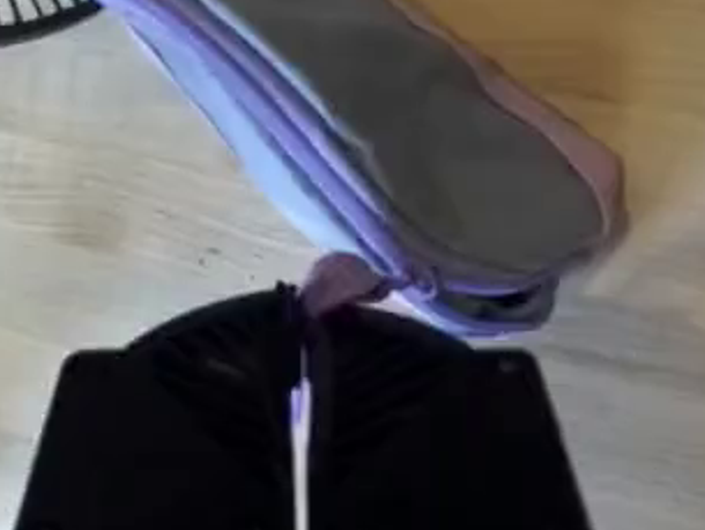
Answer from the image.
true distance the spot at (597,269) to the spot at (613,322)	0.02m
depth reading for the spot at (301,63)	0.23m
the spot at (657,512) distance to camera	0.29m
